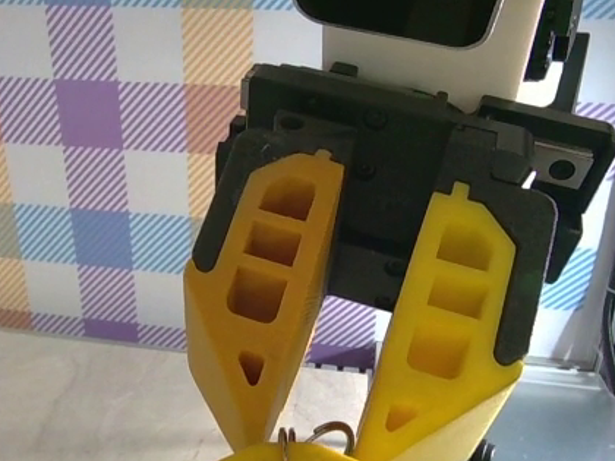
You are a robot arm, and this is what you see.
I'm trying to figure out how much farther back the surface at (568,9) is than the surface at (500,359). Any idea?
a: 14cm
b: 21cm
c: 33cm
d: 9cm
a
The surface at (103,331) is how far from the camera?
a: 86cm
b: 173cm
a
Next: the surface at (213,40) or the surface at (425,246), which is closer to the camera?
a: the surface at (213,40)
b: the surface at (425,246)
b
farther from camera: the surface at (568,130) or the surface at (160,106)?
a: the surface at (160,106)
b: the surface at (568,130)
a
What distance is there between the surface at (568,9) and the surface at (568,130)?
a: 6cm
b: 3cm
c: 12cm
c
